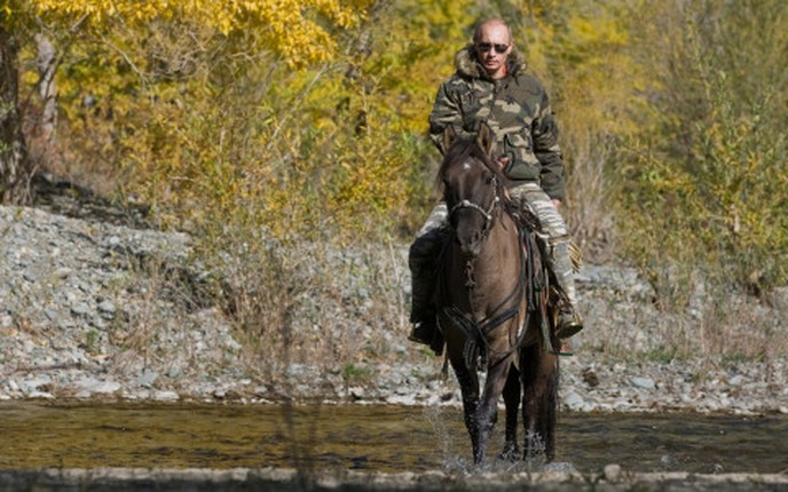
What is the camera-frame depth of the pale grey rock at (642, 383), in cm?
3034.4
